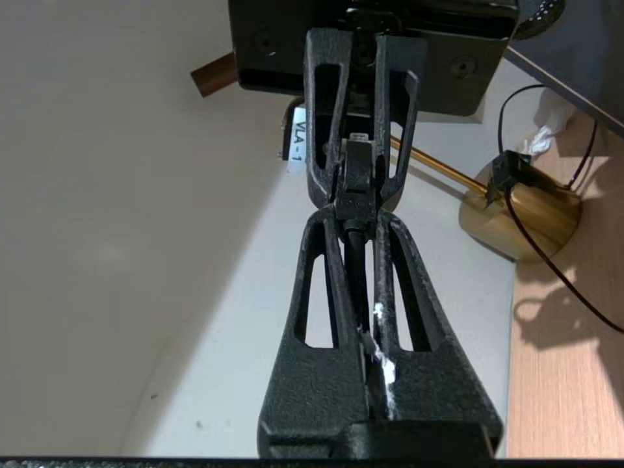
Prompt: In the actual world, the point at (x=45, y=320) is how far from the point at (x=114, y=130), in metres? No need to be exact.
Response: 0.22 metres

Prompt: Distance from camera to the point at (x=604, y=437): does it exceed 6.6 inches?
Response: Yes

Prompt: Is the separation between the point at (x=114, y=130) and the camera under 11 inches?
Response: No

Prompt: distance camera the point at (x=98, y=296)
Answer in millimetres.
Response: 389 millimetres

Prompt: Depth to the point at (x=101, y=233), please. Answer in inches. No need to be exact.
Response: 16 inches

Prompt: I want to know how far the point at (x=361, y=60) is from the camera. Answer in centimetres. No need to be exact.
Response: 16 centimetres

